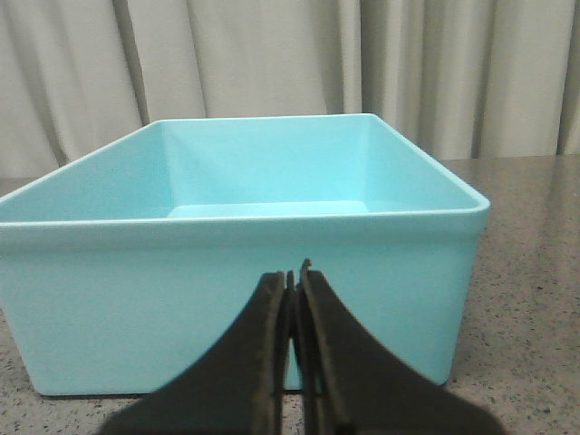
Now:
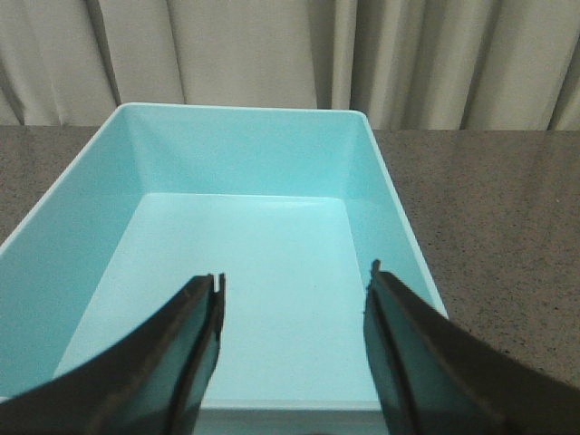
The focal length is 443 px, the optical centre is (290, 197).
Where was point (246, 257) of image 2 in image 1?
hidden
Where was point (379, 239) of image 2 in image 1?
[395, 187]
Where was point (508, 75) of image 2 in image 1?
[509, 106]
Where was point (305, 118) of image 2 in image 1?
[321, 123]
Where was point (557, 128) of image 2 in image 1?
[566, 152]
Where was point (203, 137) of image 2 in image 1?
[230, 148]
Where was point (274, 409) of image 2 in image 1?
[298, 219]
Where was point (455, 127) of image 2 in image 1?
[467, 158]
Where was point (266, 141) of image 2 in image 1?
[287, 148]
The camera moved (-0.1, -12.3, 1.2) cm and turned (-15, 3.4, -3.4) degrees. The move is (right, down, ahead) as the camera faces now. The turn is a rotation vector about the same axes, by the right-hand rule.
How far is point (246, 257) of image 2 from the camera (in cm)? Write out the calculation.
In image 1: hidden, so can't triangulate
Depth by eye ≈ 39.7 cm
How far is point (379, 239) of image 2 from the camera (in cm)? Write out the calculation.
In image 1: (395, 187)
Lens distortion: small
Corrected for the turn = (395, 187) rotated by (15, -3.4, 3.4) degrees = (375, 74)
Parallax in y = 74 - 239 = -165 px
Pixels from centre = 74 - 197 = -123 px
Depth = (focal length · move down - pixels from centre · move ahead) / parallax = (443 · (-12.3) - (-123) · 1.2) / (-165) = (-5448.9 - (-147.6)) / (-165) = -5301.3 / (-165) = 32.1 cm
